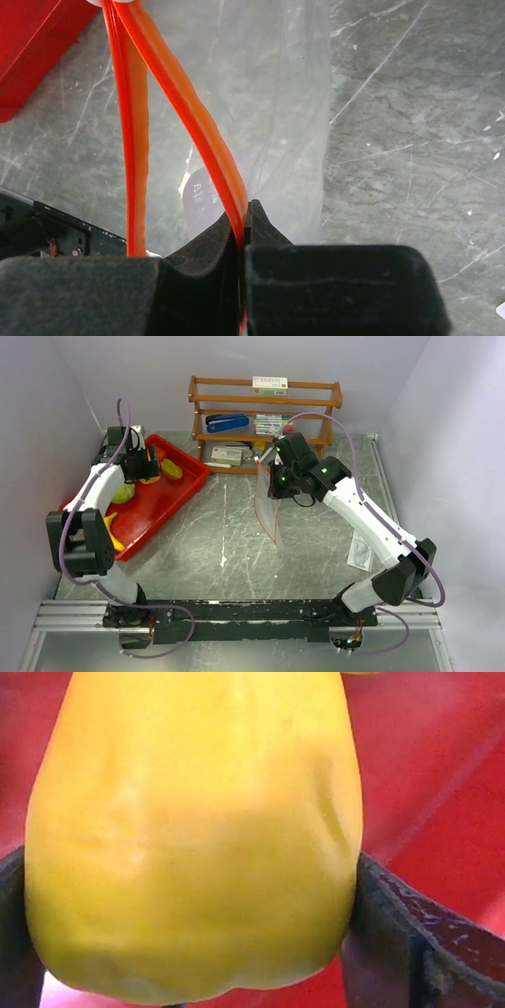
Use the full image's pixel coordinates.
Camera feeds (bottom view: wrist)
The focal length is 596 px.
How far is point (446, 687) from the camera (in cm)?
27.2
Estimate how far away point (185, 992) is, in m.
0.109
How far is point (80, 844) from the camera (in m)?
0.102
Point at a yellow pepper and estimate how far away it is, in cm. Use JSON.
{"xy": [191, 792], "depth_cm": 10.3}
